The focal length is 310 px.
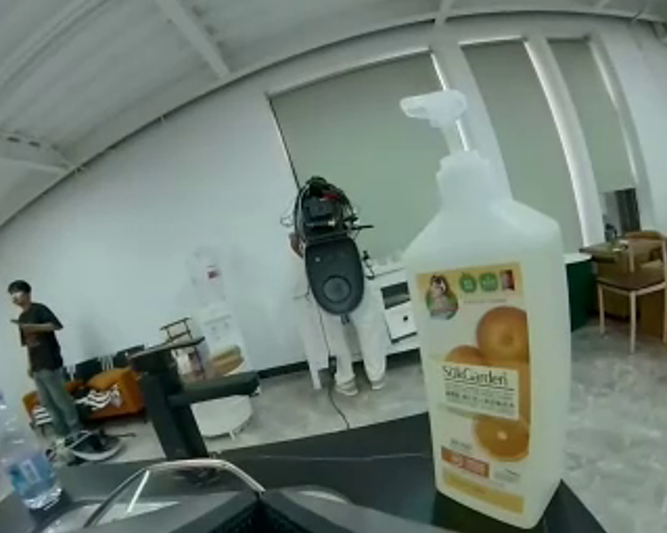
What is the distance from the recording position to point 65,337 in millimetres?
2661

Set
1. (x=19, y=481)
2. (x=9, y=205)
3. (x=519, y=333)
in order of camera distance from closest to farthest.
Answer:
(x=519, y=333) < (x=19, y=481) < (x=9, y=205)

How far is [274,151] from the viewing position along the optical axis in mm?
2712

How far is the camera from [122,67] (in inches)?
77.57

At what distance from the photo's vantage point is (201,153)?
8.797 ft

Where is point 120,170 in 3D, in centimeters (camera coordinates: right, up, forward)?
(-199.9, 103.7, 265.2)

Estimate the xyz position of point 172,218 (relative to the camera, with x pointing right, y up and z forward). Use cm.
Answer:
(-144.2, 49.1, 267.8)

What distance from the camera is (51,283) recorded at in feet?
8.657

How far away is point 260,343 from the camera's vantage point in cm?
272.0

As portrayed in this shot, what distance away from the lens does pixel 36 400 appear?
7.882 ft

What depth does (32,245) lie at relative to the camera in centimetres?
262.6

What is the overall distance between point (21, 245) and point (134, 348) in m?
1.976

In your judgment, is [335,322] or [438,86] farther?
[438,86]

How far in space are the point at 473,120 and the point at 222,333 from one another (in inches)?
110.54

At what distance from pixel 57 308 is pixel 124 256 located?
3.745 feet

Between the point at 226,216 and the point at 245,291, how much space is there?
691 millimetres

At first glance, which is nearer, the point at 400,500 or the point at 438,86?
the point at 400,500

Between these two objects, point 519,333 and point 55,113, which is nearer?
point 519,333

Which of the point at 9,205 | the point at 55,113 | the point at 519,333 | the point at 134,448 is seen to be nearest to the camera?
the point at 519,333

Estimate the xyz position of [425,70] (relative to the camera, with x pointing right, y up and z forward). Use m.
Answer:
(0.865, 1.775, 2.783)

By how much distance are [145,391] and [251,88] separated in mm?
2979

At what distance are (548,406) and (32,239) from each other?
4.286 meters

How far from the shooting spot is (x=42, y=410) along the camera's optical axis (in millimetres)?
2223
